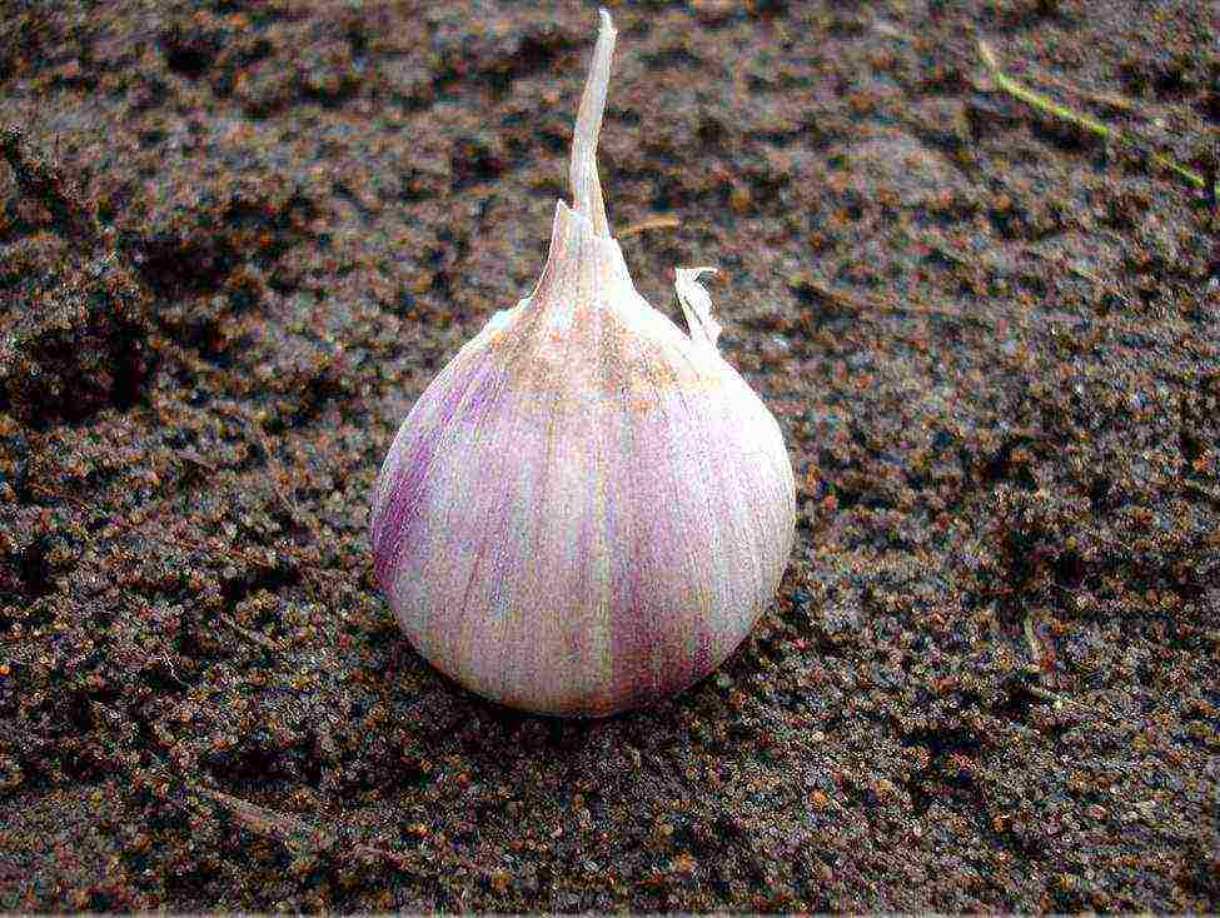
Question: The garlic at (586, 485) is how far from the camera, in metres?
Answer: 0.11 m

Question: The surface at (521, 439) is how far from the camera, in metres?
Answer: 0.11 m

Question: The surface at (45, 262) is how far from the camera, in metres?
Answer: 0.15 m

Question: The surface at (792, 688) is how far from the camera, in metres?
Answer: 0.13 m

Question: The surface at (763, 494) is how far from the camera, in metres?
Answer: 0.12 m

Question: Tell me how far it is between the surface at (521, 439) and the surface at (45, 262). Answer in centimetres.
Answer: 6 cm

